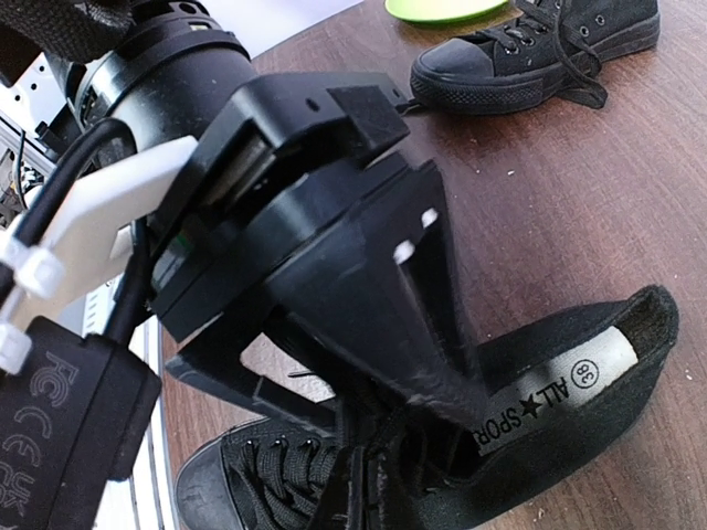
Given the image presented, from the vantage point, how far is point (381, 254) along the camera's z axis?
72 mm

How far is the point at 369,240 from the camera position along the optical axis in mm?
69

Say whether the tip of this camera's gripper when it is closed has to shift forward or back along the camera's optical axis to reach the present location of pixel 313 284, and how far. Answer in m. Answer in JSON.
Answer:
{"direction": "back", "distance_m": 0.024}

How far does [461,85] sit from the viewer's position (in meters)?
0.218

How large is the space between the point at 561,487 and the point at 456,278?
12.1cm

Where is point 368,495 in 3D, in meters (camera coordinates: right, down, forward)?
(0.002, 0.050, 0.069)

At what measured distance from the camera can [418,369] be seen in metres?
0.081

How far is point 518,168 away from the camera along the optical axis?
22.0 cm

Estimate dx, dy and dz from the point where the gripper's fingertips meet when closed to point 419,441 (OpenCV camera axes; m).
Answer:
(0.019, 0.006, 0.024)

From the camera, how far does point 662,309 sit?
3.59 inches

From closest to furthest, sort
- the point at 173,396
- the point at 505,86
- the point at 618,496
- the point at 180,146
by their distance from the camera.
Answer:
the point at 180,146
the point at 618,496
the point at 505,86
the point at 173,396

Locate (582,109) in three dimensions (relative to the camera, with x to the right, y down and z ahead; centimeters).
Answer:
(16.0, -10.9, 22.0)

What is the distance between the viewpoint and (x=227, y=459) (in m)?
0.156

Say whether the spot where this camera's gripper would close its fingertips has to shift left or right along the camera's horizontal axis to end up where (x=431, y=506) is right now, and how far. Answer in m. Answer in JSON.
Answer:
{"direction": "right", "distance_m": 0.027}

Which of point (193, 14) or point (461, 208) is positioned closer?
point (193, 14)

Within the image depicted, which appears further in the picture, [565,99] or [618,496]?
[565,99]

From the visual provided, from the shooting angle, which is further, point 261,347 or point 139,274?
point 261,347

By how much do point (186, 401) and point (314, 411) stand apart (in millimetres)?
166

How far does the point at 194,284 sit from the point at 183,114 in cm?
4.0

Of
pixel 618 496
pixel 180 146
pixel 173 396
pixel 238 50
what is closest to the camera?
pixel 180 146

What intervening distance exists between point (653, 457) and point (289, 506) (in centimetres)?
16.9

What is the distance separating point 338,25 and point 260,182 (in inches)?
17.05

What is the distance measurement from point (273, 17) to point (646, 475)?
0.611 m

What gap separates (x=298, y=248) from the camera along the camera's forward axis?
0.066 metres

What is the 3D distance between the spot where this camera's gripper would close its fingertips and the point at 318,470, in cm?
5.0

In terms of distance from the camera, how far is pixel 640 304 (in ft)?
0.325

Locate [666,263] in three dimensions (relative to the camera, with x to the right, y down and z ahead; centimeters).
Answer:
(16.9, 0.0, 15.7)
